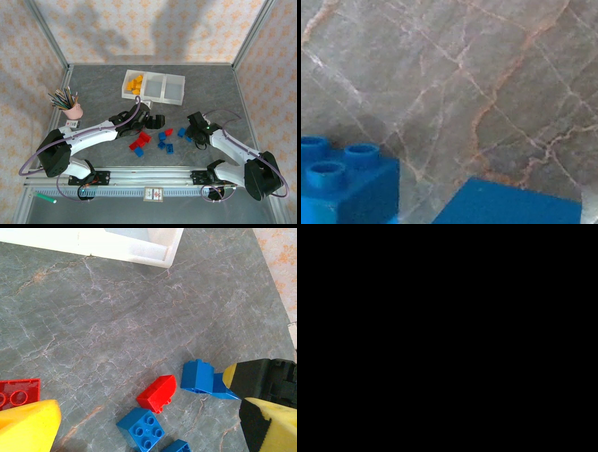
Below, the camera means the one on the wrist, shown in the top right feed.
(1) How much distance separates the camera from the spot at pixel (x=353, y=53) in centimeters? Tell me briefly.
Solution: Roughly 13.0 centimeters from the viewpoint.
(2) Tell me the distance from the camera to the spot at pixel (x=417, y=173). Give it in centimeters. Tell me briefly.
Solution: Approximately 13.0 centimeters.
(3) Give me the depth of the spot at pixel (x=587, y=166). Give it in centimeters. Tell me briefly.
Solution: Looks like 11.3 centimeters.
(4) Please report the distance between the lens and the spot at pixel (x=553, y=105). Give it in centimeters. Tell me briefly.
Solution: Approximately 11.3 centimeters.
